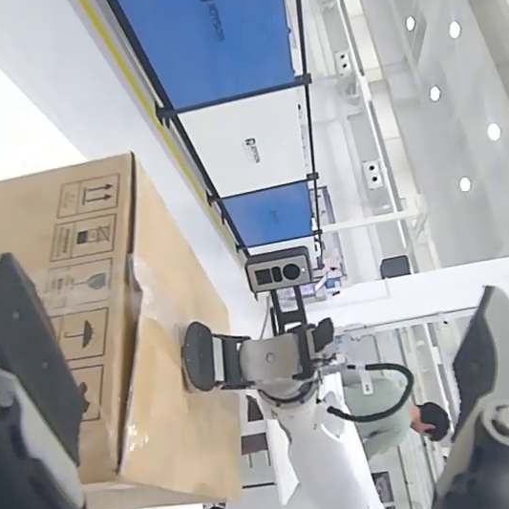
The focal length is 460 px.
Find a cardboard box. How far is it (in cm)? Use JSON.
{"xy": [119, 279], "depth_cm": 30.1}
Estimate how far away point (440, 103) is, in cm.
706.2
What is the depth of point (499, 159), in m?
6.117
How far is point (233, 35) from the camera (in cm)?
283.6
